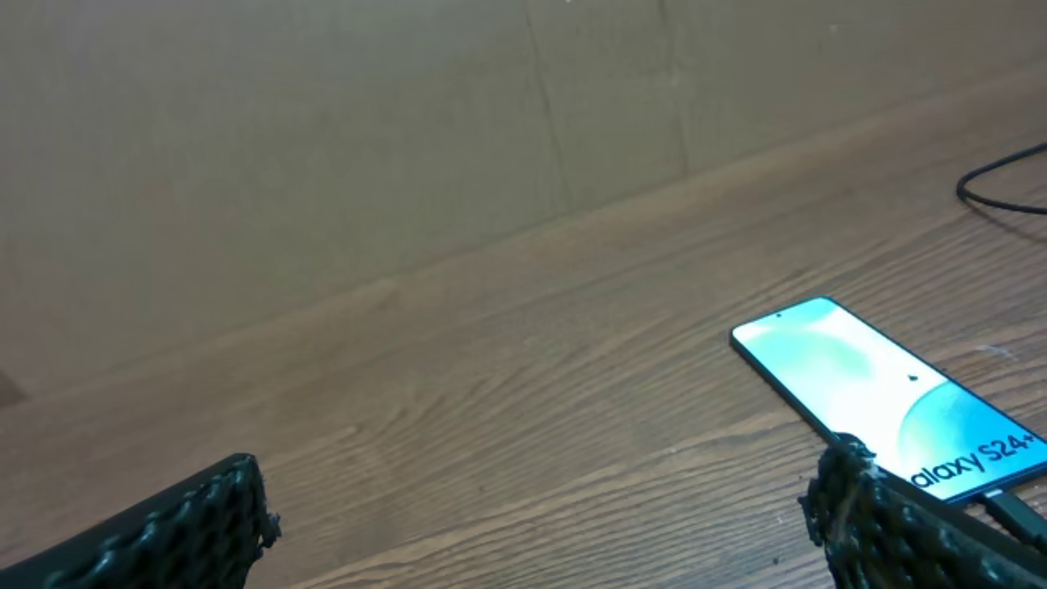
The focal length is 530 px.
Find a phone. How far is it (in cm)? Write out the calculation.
Pixel: (885, 393)
Opposite edges: (755, 319), (1004, 484)
Size in pixels = √((1004 - 755)² + (484 - 319)²) = 299 px
Real size ≈ 15.6 cm
Distance = focal length · real size / size in pixels = 530 · 15.6 / 299 = 27.7 cm
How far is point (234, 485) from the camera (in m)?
0.08
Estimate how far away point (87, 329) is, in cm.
58.7
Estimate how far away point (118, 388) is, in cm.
56.5
